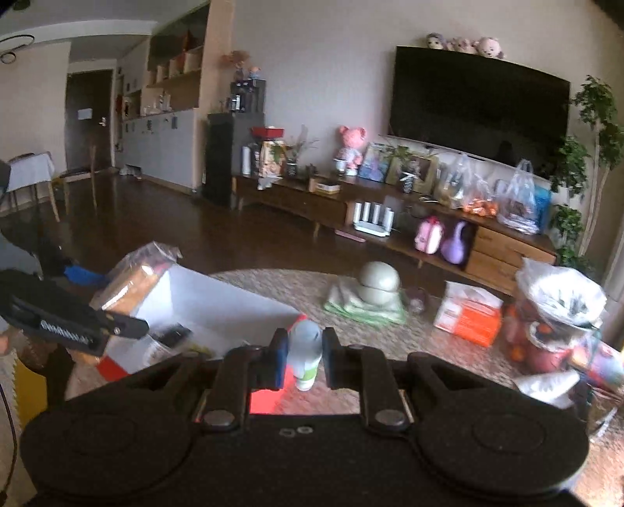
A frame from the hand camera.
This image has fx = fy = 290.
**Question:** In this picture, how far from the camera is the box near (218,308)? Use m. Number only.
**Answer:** 0.46

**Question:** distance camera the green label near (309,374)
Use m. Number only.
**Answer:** 0.13

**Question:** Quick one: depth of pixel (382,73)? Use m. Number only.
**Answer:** 1.68

